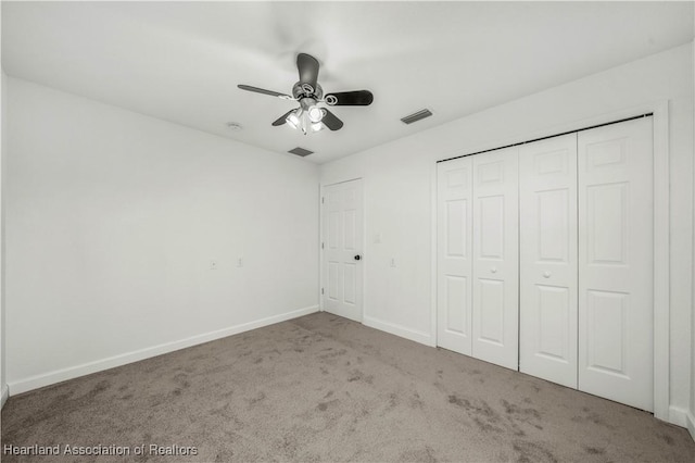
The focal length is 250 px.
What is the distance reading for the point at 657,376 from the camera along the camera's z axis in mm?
1769

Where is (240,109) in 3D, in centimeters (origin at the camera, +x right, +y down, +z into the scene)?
(-110, -126, 258)

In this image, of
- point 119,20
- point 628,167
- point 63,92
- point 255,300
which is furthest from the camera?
point 255,300

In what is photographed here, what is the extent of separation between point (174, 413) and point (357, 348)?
1766 millimetres

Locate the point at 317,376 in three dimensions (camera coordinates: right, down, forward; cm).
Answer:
(-28, 135, 233)

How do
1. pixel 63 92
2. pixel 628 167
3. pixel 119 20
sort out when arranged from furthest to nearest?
1. pixel 63 92
2. pixel 628 167
3. pixel 119 20

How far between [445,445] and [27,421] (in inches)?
113

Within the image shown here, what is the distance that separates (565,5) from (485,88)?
0.79m

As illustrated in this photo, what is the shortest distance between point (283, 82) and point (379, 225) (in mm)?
2121

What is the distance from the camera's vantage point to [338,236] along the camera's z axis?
417cm

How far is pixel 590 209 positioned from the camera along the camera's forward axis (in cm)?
206

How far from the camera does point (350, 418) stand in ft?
5.85

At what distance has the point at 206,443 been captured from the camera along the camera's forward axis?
1578mm

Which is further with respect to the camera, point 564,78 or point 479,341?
point 479,341

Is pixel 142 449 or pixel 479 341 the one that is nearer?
pixel 142 449

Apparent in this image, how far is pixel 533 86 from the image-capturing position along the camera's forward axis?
219 centimetres

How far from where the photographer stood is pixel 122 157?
2.59 metres

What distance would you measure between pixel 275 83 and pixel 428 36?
48.8 inches

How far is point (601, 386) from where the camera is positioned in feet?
6.57

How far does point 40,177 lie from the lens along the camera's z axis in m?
2.19

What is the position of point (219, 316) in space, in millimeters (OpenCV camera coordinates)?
(-1656, 1106, 3246)

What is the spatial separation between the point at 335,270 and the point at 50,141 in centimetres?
347

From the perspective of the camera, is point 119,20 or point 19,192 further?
point 19,192
